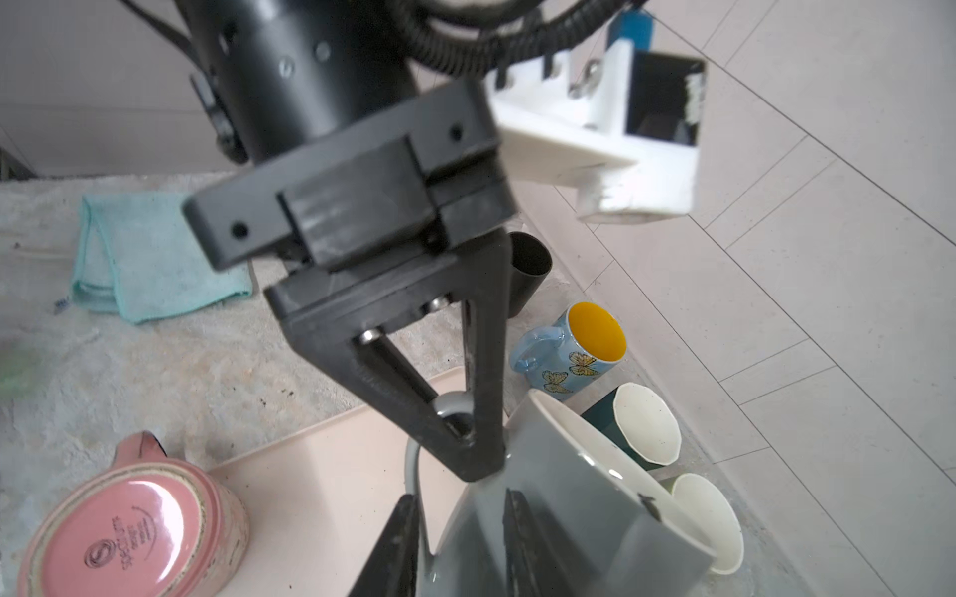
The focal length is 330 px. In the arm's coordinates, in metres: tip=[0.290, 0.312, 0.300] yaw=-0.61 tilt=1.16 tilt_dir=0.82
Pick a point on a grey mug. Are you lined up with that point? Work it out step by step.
Grey mug: pixel (569, 516)
Where the gripper would land if lowered vertically: (358, 577)
Offset right in the image ≈ 0.035 m
Offset up in the image ≈ 0.001 m
Image right, in the arm's axes = (cos(yaw), sin(yaw)) = (cos(-0.61), sin(-0.61)) = (0.820, -0.573)
Image up, in the arm's axes = (-sin(yaw), cos(yaw)) = (0.573, 0.820)
Move = offset right × image right + offset up × image up = 0.035 × (0.820, -0.573) + 0.001 × (0.573, 0.820) = (0.029, -0.019) m
New position = tip + move = (0.290, 0.312) + (0.029, -0.019) = (0.319, 0.293) m
Length of the move = √(0.029² + (-0.019)²) = 0.035 m
Lined up (within 0.02 m)? 0.035 ≥ 0.02, so no
